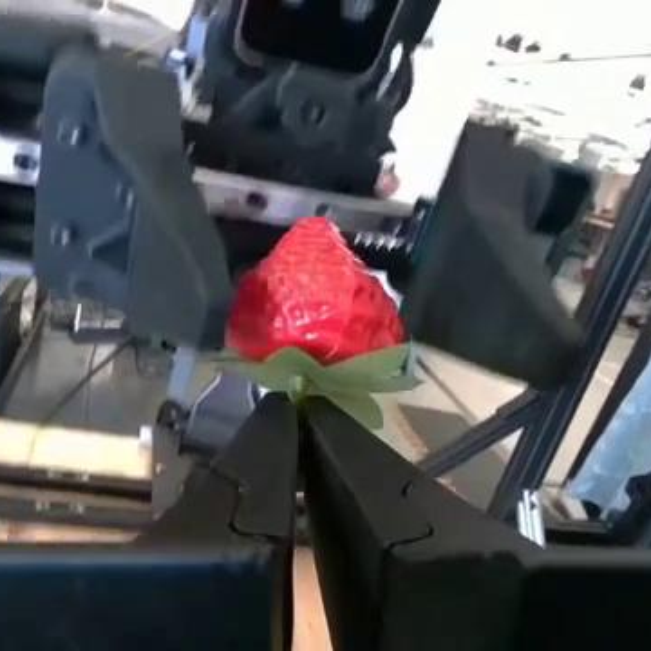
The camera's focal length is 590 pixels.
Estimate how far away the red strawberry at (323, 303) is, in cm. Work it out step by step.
Real size ≈ 3.0 cm
Edge pixels: (252, 360), (366, 270)
Apparent size = √((366 − 252)² + (360 − 270)²) = 145 px
Depth = focal length × real size / apparent size = 590 × 3.0 / 145 = 12.2 cm
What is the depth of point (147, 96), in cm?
13.5
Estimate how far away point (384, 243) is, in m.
0.177
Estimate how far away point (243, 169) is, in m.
0.173
